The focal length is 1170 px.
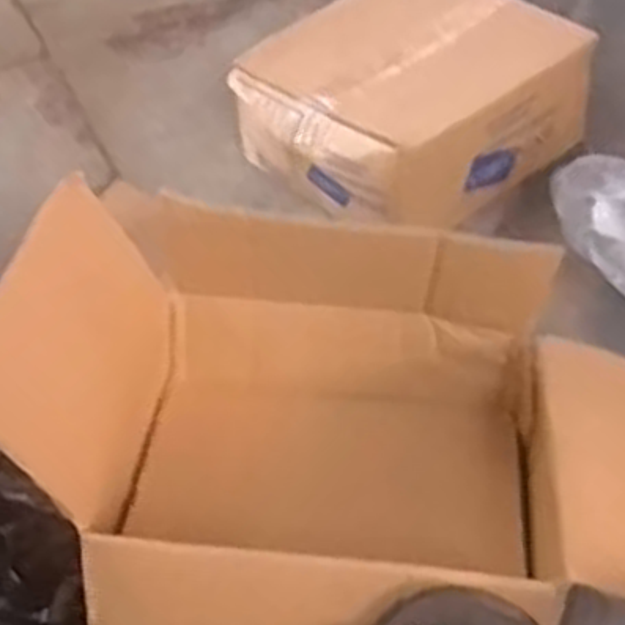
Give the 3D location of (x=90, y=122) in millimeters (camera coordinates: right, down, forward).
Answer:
(-271, -233, 1423)

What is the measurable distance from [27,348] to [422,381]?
0.362 m

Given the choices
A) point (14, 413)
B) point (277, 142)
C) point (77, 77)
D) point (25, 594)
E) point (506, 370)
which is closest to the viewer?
point (14, 413)

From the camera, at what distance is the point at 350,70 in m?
1.276

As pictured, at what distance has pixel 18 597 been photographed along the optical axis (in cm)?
87.7

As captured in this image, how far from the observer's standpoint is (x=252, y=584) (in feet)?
2.520

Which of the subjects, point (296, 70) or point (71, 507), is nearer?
point (71, 507)

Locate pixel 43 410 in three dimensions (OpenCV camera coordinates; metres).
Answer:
(-0.169, 0.061, 0.738)

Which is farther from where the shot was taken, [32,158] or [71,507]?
[32,158]

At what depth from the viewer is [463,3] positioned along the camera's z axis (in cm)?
137.4

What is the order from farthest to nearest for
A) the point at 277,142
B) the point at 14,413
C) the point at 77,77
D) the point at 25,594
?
1. the point at 77,77
2. the point at 277,142
3. the point at 25,594
4. the point at 14,413

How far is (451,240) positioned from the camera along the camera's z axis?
0.867 meters

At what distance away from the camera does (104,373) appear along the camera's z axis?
782mm

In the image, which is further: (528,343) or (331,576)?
(528,343)

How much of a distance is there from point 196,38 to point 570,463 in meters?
0.933

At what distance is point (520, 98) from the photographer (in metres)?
1.240

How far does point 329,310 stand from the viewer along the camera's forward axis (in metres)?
0.959

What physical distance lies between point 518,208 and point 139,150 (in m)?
0.446

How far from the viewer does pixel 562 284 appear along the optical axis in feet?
3.952

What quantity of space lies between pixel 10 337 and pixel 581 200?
0.643 meters

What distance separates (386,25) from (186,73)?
0.939ft

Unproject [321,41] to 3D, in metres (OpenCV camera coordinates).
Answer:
(0.011, -0.304, 1.310)

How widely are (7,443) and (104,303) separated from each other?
4.96 inches
